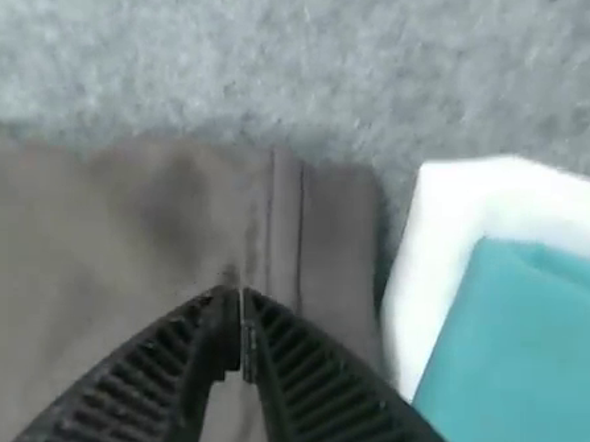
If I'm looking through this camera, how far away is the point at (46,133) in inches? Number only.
6.1
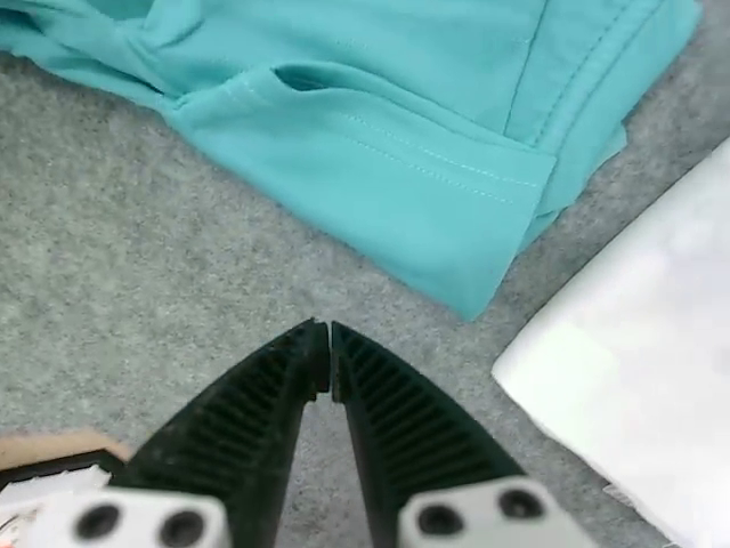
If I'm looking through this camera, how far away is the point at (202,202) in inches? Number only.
7.8
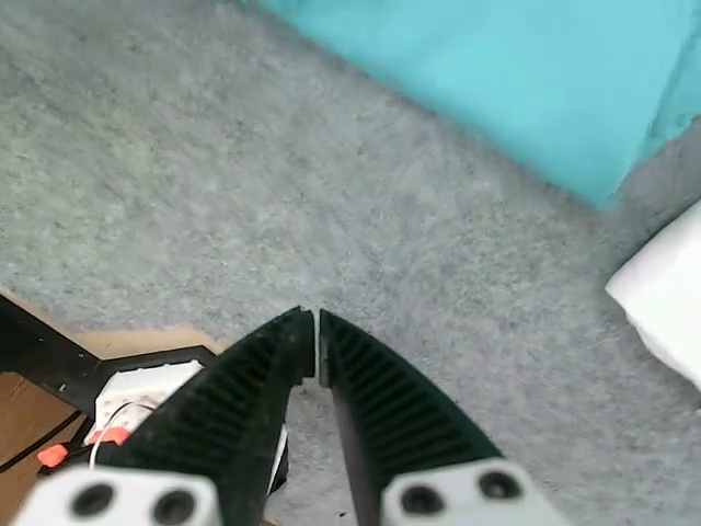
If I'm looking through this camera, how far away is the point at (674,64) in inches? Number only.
6.3
